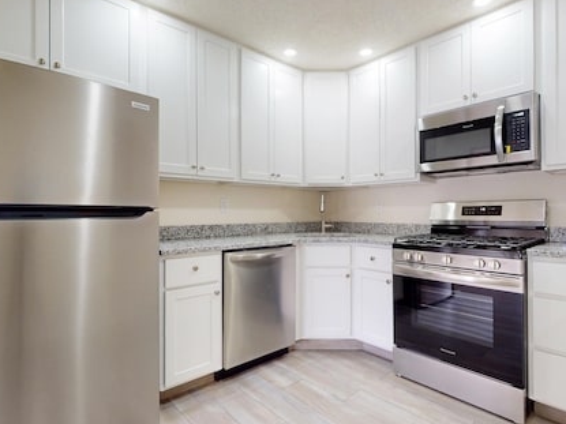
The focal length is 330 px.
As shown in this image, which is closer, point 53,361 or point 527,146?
point 53,361

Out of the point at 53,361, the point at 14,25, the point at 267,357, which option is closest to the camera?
the point at 53,361

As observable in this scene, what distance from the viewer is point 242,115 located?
9.05ft

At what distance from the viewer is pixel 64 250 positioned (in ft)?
5.00

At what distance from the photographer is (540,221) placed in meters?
2.13

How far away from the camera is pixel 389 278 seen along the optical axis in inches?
98.0

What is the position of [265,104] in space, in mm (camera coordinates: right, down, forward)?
(-138, -935, 2907)

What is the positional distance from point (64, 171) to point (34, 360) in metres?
0.79

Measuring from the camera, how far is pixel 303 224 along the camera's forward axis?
3604 millimetres

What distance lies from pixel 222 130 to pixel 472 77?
1861mm

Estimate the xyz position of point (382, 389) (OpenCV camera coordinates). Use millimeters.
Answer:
(667, 1170, 2155)

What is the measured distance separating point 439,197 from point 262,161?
1.54 metres

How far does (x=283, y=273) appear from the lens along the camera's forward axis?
262 centimetres

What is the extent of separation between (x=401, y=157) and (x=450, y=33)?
96cm

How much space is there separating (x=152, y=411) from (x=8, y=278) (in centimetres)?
96

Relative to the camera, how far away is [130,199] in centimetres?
172

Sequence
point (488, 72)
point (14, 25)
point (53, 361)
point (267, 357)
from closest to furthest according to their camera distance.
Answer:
point (53, 361)
point (14, 25)
point (488, 72)
point (267, 357)

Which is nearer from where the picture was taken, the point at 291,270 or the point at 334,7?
the point at 334,7

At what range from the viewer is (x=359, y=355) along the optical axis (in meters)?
2.69

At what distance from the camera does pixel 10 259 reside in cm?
141

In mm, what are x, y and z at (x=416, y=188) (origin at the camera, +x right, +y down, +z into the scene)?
(1210, -208, 2896)

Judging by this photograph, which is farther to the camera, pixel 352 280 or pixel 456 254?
pixel 352 280

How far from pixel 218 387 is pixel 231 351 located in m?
0.24
